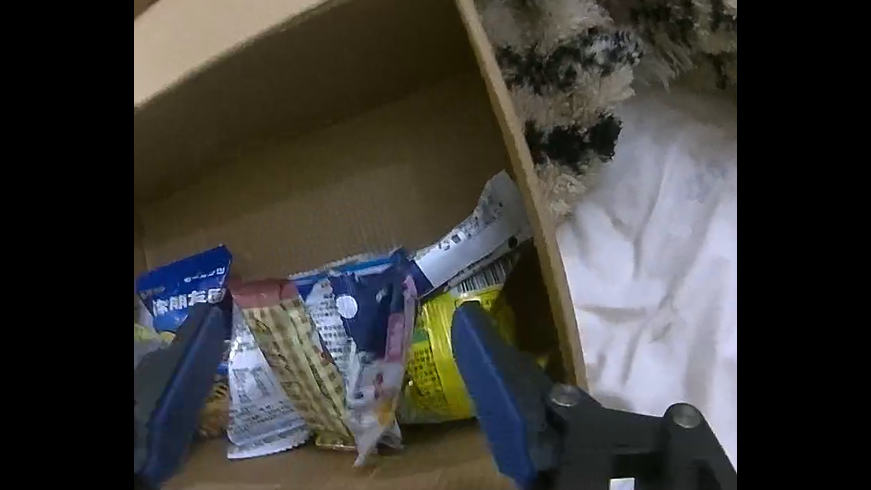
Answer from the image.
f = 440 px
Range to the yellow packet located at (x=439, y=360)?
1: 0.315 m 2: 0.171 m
2: 0.171 m
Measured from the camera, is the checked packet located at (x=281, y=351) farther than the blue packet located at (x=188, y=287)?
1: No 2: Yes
1: No
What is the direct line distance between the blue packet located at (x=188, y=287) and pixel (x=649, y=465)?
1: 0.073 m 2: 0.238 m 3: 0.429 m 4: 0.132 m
2: 0.238 m
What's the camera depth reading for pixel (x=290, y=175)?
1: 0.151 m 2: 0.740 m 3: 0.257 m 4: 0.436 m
3: 0.257 m
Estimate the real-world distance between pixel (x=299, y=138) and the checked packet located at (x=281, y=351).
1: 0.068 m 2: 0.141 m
2: 0.141 m
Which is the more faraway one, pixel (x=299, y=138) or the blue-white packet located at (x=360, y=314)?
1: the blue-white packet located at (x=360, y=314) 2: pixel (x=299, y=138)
2: pixel (x=299, y=138)
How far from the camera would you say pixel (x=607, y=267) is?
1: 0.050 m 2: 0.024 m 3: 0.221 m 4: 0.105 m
3: 0.221 m
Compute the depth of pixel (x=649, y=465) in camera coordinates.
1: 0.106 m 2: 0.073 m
2: 0.073 m
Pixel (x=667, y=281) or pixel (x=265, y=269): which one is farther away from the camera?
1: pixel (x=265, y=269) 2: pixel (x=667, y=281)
1: pixel (x=265, y=269)
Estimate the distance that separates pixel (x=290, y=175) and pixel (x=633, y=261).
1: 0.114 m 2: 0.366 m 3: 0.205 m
3: 0.205 m
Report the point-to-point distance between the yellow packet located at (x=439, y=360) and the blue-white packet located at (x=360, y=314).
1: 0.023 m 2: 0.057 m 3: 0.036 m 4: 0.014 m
3: 0.036 m
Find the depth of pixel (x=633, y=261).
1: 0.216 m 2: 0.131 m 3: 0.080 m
1: 0.216 m
